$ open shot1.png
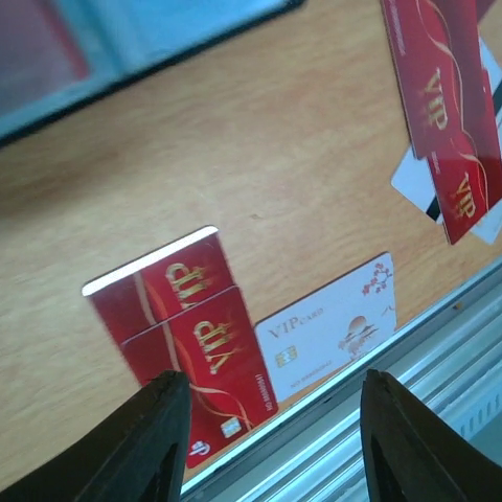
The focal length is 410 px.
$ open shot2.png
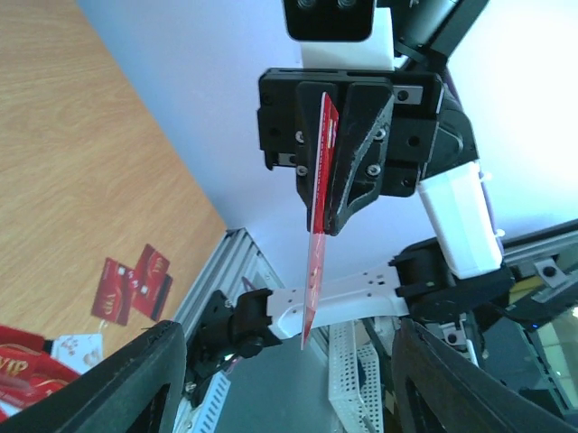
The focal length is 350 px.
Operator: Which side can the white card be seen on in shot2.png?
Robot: left
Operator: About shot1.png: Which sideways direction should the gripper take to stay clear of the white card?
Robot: left
